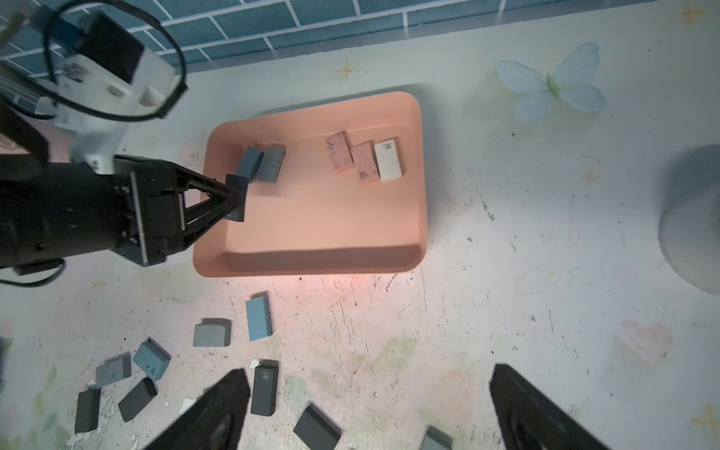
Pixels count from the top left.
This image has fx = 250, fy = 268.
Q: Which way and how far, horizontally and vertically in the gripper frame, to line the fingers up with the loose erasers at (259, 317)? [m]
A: 0.124 left, 0.132 down
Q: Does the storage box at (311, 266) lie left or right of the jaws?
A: left
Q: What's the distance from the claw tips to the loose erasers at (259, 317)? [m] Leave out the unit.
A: 0.244
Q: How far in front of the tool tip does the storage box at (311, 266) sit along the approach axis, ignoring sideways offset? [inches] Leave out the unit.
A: 7.7
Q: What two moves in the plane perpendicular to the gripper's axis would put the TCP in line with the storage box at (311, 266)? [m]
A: 0.064 left, 0.085 down
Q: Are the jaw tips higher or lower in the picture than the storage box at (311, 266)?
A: lower
